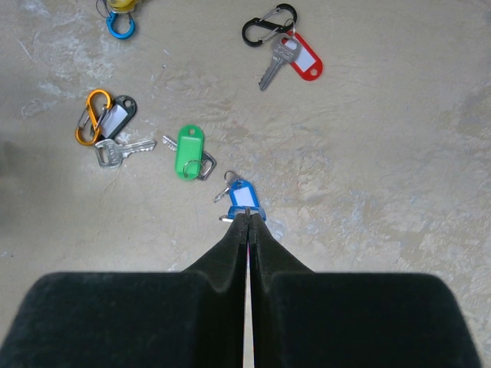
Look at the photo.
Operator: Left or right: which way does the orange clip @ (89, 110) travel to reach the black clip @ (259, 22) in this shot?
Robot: right
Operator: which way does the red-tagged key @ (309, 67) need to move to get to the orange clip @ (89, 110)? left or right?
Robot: left
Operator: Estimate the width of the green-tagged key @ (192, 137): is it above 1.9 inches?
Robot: No.
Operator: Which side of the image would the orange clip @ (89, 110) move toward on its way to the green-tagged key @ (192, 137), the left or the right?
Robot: right
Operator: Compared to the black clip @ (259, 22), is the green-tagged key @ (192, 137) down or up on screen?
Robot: down
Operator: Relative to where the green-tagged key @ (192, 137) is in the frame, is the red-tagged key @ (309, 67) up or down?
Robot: up
